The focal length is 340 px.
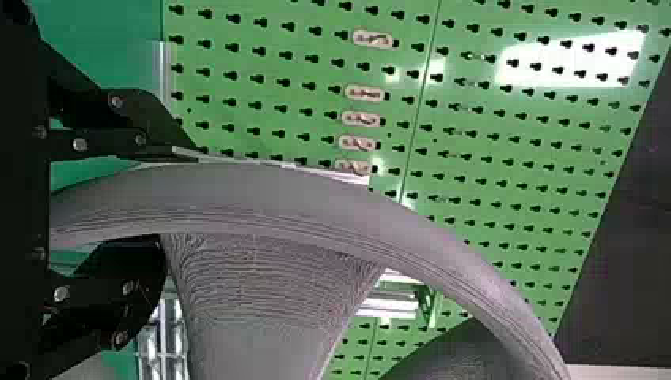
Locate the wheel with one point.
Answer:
(260,198)

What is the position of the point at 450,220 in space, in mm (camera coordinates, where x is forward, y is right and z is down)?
(790, 268, 66)

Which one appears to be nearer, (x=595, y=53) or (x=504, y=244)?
(x=595, y=53)

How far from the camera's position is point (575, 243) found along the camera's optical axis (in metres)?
0.825

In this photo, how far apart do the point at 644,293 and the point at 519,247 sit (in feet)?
1.741

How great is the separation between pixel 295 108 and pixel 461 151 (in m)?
0.362

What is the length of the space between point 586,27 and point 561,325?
2.719 ft

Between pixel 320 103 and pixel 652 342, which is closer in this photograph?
pixel 320 103

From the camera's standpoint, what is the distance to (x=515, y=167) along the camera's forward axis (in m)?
0.750

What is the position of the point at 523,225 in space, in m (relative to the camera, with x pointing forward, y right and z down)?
(0.797, 0.443, 0.078)

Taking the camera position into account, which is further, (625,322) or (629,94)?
(625,322)

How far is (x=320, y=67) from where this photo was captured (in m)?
0.654

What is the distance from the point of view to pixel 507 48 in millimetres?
671

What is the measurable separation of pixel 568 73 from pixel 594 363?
0.951 metres

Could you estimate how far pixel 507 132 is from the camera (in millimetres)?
724

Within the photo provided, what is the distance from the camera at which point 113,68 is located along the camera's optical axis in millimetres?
469

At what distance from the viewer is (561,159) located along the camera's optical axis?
0.754 m

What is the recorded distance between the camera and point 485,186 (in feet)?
2.488
